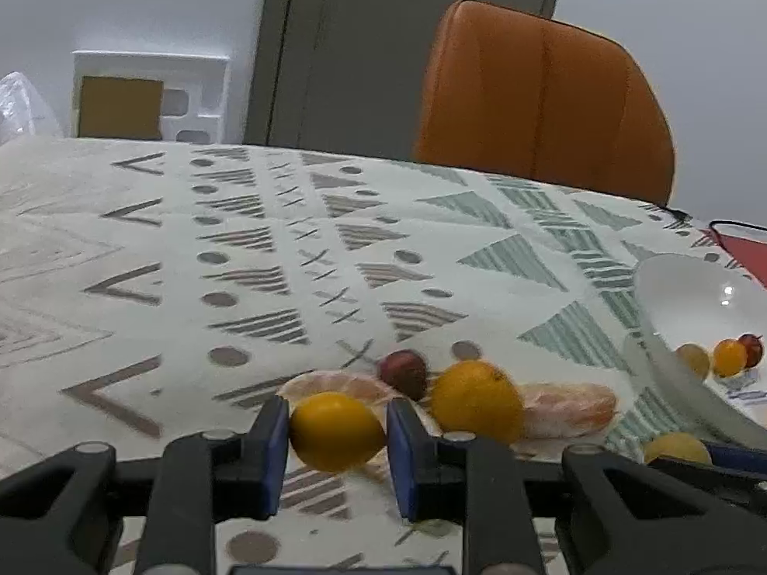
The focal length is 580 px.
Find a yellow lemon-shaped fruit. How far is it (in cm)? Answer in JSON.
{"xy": [335, 433], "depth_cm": 13.1}
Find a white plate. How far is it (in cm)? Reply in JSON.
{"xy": [688, 299], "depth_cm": 37.3}
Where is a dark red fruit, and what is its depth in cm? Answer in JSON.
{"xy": [404, 370], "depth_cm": 25.7}
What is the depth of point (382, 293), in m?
0.327
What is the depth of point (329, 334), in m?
0.289
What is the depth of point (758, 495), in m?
0.127
